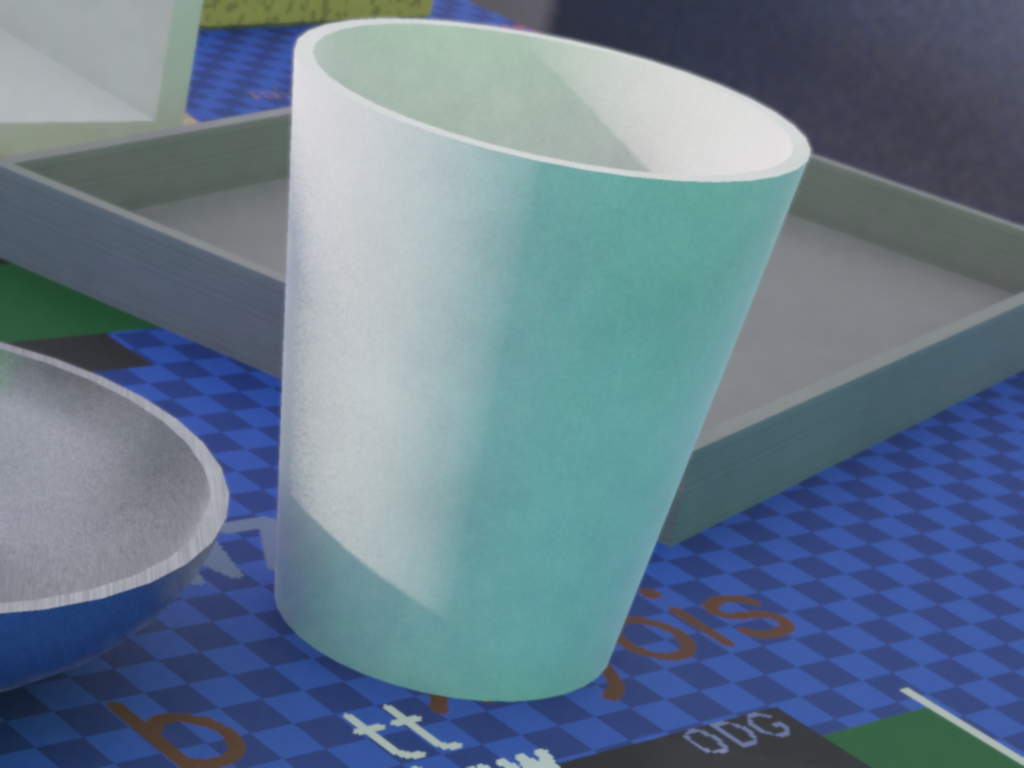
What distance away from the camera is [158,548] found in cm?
44.8

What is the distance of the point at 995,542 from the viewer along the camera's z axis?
57.6 cm

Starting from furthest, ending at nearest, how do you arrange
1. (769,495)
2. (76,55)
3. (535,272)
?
1. (76,55)
2. (769,495)
3. (535,272)

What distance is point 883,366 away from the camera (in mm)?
606

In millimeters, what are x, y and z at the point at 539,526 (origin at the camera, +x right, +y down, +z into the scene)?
(5, 23, 442)

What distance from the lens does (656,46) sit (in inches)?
42.98

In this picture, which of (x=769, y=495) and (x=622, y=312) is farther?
(x=769, y=495)

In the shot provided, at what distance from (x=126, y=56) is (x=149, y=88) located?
0.55 inches

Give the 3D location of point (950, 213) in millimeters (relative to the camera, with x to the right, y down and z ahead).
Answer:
(123, -48, 755)

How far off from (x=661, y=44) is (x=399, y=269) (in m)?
0.679

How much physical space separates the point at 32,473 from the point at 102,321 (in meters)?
0.123

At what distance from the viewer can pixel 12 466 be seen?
47.6 centimetres

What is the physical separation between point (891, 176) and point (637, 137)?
533 millimetres

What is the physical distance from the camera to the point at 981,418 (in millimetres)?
652

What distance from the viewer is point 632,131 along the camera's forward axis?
49.1 cm

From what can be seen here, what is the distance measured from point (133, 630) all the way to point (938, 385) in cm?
28.2

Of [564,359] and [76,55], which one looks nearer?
[564,359]

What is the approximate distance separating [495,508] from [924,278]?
13.09 inches

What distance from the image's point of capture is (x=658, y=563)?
0.529 meters

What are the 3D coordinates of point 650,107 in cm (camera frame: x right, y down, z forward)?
(2.5, -5.0, 48.9)

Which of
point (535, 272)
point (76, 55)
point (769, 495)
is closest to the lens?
point (535, 272)

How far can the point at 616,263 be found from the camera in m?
0.420
